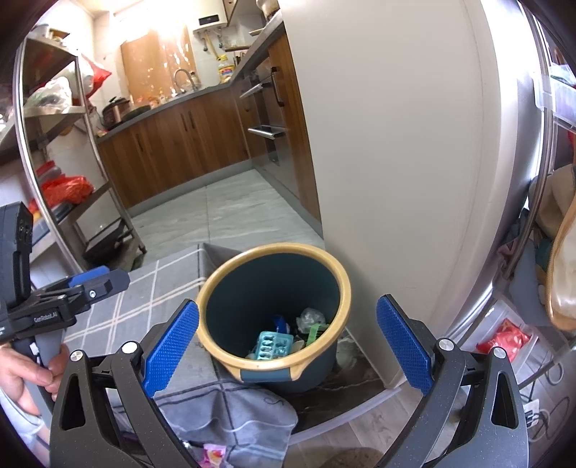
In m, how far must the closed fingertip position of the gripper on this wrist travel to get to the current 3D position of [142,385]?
0.095

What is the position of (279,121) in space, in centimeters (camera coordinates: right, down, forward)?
(-3.7, -44.5, 76.8)

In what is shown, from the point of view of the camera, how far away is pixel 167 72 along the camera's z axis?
1482 millimetres

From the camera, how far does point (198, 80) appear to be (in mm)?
1637

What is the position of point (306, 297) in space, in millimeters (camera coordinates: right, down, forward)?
(40, 130, 474)

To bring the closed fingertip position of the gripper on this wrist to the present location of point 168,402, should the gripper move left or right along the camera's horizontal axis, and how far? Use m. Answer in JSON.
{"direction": "left", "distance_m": 0.186}

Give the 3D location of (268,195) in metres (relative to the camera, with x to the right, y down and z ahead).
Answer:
(-0.121, -0.251, 1.296)

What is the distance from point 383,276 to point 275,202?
96.9 cm

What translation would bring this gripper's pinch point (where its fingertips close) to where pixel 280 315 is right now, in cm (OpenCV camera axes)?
(-2.0, 13.4, 33.9)

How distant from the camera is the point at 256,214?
113.9 centimetres

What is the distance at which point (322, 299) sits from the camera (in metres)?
0.444

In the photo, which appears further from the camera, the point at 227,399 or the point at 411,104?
the point at 227,399

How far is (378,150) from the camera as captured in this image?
20.6 cm

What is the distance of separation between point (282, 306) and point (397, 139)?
0.420m

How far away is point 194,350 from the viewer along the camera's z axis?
11.99 inches

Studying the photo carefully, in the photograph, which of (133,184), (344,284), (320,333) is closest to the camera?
(344,284)

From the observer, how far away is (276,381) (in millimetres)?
233

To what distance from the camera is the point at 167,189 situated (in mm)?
1626

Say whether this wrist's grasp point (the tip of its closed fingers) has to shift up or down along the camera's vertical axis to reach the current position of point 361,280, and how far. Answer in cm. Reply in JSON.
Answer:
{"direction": "down", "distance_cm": 3.6}

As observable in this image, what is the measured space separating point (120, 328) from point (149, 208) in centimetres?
158.6

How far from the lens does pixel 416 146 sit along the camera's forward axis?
0.511ft

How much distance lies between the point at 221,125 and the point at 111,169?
101.8cm

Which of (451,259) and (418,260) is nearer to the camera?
(451,259)

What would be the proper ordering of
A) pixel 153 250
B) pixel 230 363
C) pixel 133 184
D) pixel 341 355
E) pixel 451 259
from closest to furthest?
1. pixel 451 259
2. pixel 230 363
3. pixel 341 355
4. pixel 153 250
5. pixel 133 184

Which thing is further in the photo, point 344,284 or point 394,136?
point 344,284

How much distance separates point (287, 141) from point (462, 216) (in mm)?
731

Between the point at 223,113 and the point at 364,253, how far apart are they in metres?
1.667
